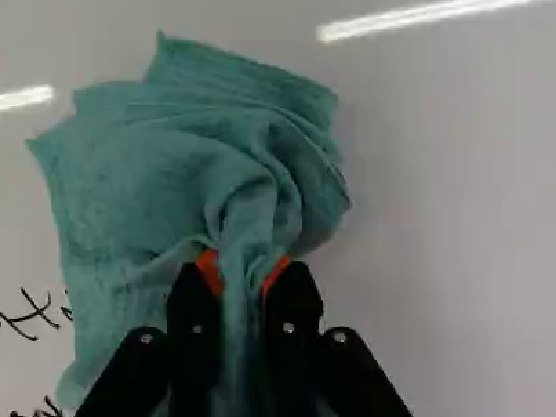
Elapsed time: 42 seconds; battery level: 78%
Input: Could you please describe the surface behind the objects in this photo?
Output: It is a smooth, glossy white or pale grey surface with bright light reflections and some black handwriting.
Input: Are the camera and pixel (403, 61) less than 0.091 m apart? True or false?
Output: False
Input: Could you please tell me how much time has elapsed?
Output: The elapsed time is 42 seconds.
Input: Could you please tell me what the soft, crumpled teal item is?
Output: A piece of cloth
Input: How far is pixel (418, 105) from where the picture was taken?
Output: 0.212 m
Input: Give the depth of the green towel at (188, 177) relative to the camera.
Output: 0.147 m
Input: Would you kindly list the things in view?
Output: Teal cloth, black and orange gripper, black handwriting, white surface
